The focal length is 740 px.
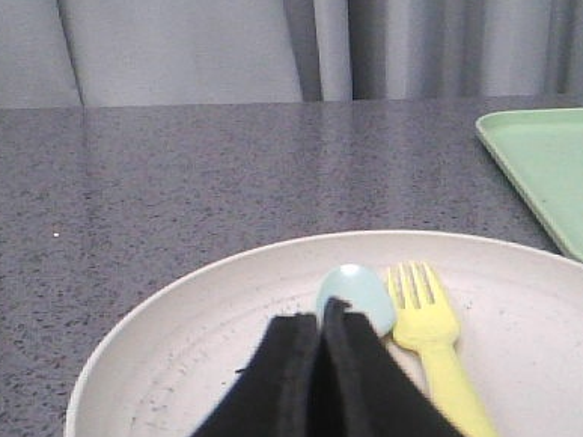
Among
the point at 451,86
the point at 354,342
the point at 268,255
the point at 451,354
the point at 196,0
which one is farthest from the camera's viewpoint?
the point at 451,86

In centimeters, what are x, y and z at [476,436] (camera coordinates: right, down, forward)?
(5.6, 6.5, 22.3)

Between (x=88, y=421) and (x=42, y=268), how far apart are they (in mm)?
162

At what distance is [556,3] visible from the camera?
0.647 meters

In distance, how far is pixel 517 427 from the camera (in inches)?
9.53

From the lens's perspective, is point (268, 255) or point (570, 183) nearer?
point (268, 255)

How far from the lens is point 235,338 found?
0.294 meters

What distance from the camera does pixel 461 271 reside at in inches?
12.28

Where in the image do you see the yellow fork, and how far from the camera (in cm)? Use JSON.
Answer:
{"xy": [437, 345], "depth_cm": 27.3}

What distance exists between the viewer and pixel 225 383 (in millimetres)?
272

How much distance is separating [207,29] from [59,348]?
394mm

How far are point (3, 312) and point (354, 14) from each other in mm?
428

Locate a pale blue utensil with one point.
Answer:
(347, 290)

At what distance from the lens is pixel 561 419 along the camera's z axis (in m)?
0.244

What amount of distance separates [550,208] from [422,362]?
174 millimetres

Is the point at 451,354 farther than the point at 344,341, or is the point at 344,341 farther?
the point at 451,354

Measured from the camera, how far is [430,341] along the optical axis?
0.277 m

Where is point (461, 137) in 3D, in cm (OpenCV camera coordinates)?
(12.5, -5.9, 53.8)

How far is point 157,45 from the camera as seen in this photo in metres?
0.640
